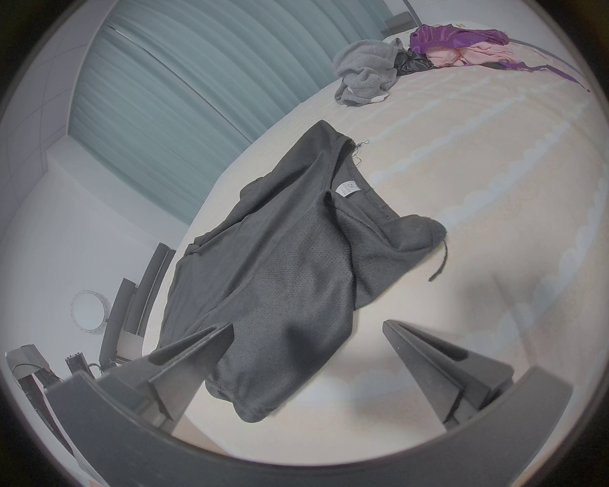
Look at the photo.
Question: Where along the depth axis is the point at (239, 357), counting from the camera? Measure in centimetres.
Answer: Somewhere near 13 centimetres.

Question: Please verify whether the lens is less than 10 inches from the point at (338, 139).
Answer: yes

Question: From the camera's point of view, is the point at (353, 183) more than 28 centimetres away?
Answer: no

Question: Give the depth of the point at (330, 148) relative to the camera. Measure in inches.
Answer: About 8 inches.

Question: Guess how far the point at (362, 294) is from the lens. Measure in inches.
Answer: 4 inches, roughly.

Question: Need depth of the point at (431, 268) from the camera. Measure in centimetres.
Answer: It's 8 centimetres away.

